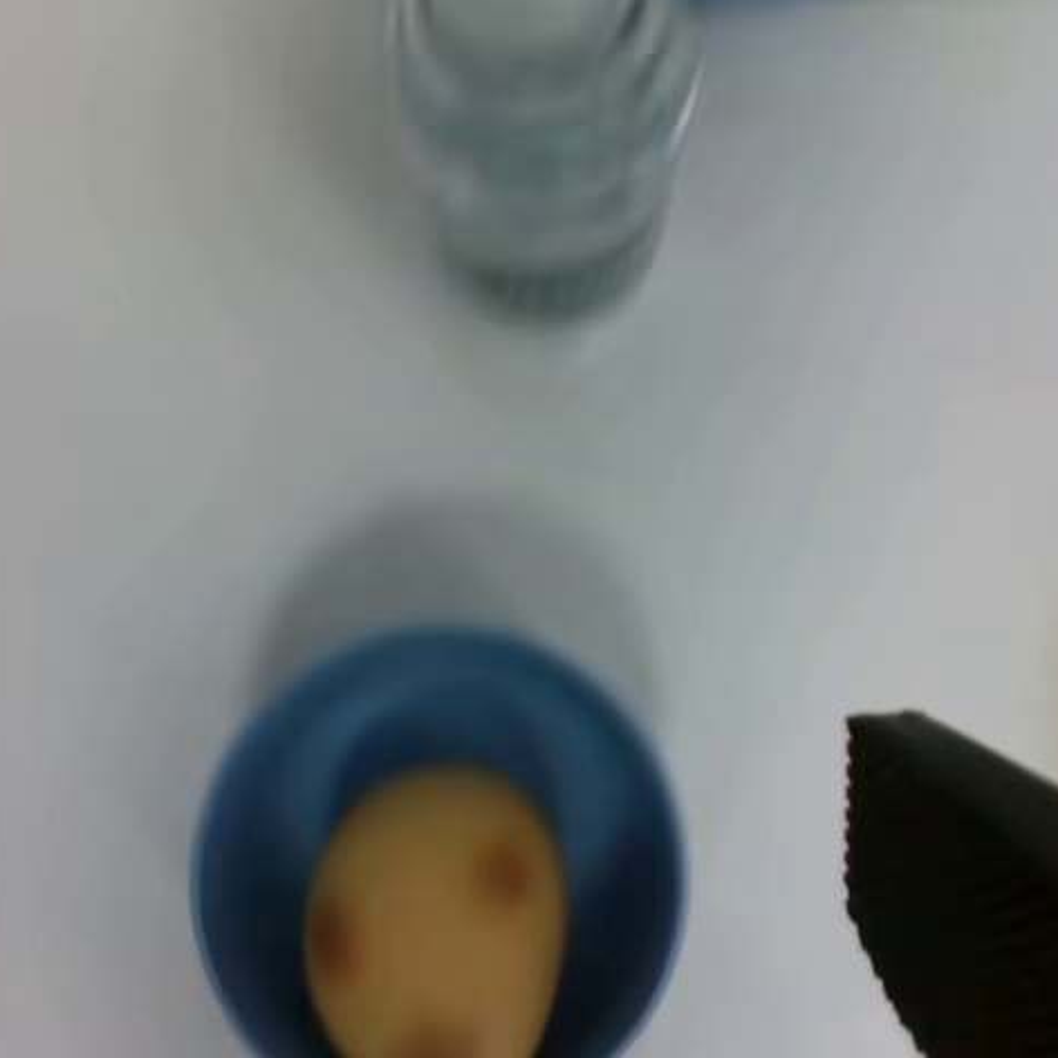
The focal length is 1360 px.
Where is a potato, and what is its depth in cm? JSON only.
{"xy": [438, 911], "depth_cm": 31.8}
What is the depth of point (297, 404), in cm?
40.0
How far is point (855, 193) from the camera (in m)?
0.38
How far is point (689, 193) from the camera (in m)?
0.39
